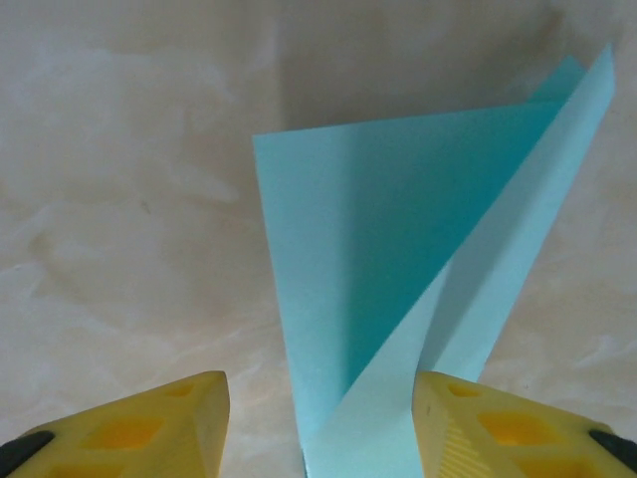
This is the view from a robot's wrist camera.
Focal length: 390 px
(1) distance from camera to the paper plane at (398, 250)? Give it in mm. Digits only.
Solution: 101
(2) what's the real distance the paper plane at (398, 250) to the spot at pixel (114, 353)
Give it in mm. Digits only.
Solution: 86
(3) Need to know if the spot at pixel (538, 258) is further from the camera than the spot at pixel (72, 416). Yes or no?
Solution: yes
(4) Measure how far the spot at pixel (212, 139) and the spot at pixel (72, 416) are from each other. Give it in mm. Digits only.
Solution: 65
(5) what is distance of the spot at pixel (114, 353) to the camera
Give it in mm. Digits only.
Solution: 113
